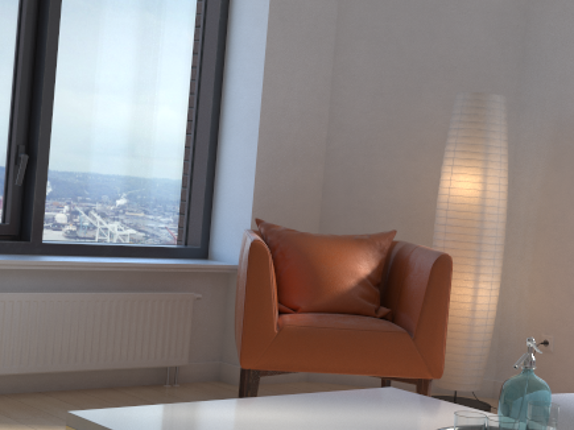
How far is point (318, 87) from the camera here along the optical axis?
20.0 feet

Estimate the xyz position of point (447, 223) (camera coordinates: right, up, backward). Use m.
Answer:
(0.78, -0.04, -5.61)

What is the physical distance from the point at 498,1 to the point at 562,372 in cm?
194

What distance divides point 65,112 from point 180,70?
692mm

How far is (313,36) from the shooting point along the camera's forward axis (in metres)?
6.05

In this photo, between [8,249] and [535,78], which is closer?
[8,249]

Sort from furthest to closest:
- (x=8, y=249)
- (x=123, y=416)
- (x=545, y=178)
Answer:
1. (x=545, y=178)
2. (x=8, y=249)
3. (x=123, y=416)

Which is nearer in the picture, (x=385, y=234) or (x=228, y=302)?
(x=385, y=234)

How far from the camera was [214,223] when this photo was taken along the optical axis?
6.13 m

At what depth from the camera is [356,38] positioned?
6131mm

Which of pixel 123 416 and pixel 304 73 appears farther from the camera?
pixel 304 73

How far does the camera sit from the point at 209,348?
19.6 feet

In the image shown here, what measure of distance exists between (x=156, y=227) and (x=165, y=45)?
0.94 metres

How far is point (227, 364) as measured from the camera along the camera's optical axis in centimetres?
596

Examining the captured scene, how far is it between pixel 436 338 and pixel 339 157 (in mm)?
1519

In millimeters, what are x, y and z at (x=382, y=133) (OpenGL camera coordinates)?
(501, 427, -6129)

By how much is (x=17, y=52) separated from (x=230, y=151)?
1.17 metres

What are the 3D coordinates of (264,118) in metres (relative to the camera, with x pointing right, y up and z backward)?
(-0.11, 0.49, -5.89)

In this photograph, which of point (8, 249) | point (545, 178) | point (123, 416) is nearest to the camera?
point (123, 416)

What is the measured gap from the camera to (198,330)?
5925 millimetres

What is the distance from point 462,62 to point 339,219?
3.43 ft

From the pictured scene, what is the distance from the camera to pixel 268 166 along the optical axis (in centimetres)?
593

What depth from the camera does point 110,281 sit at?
18.3 feet
